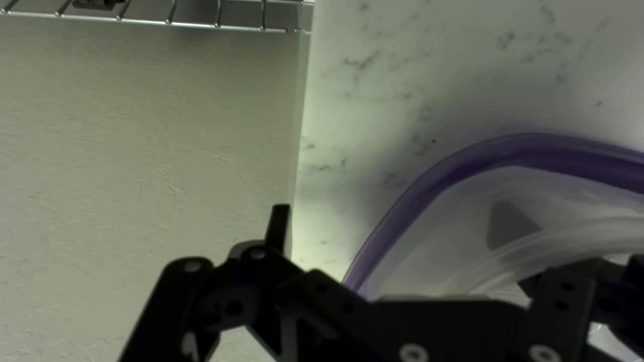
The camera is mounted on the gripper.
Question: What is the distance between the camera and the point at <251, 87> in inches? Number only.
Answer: 19.1

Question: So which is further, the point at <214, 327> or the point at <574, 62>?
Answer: point at <574, 62>

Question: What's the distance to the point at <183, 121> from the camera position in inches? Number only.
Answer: 17.0

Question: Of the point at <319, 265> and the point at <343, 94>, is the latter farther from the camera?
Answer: Nope

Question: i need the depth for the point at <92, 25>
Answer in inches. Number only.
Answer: 20.6

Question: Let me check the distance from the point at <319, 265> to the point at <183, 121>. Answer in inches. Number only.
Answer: 10.6

